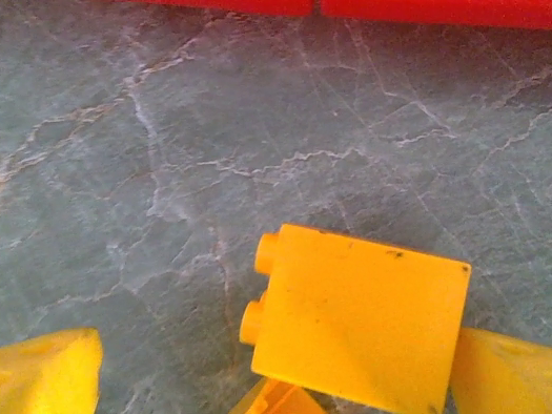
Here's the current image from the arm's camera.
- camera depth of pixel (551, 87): 11 centimetres
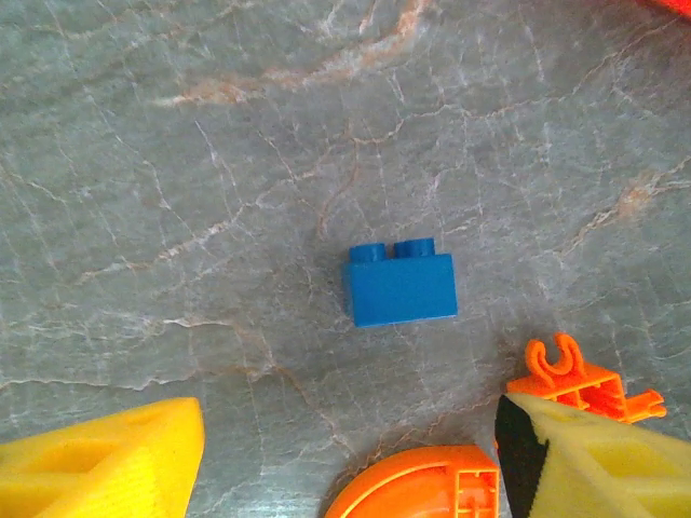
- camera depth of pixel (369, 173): 16 centimetres
